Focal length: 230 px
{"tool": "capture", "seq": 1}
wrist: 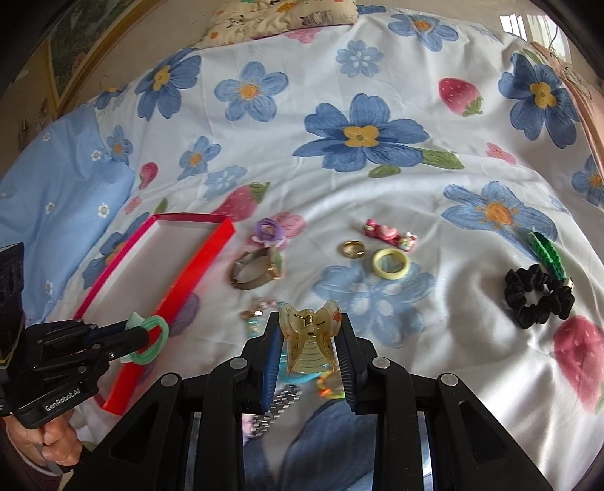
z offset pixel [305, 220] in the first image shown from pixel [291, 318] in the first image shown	182 mm
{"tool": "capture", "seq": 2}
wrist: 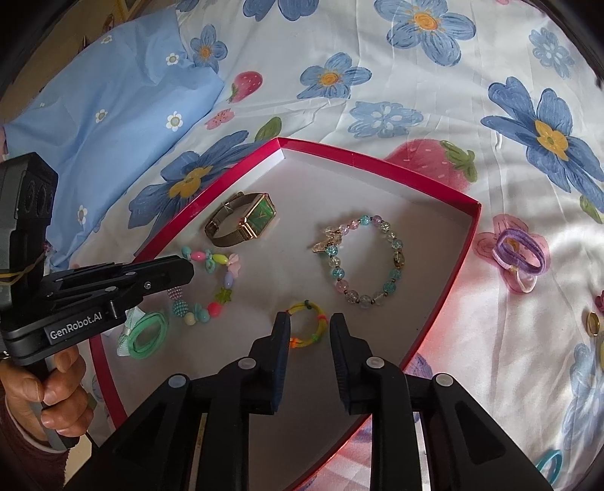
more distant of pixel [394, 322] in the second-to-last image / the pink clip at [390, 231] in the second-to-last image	the pink clip at [390, 231] in the second-to-last image
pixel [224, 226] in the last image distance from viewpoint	203 mm
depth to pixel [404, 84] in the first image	387 mm
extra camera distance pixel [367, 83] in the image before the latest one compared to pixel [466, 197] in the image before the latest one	154 mm
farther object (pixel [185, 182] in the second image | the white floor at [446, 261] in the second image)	pixel [185, 182] in the second image
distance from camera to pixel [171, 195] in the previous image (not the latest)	514 mm
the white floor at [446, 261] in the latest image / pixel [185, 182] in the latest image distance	353 mm
